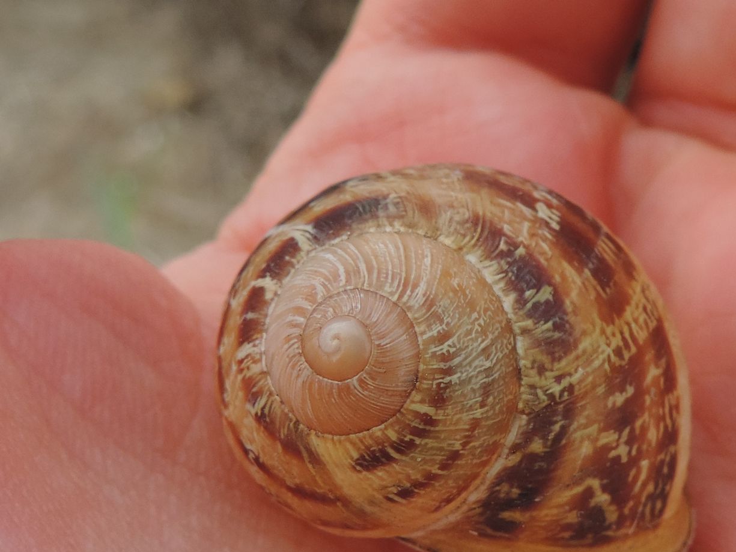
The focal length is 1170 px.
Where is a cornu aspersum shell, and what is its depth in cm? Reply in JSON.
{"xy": [464, 379], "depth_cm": 7.1}
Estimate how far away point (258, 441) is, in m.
0.075
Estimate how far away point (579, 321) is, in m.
0.074
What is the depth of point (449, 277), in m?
0.072
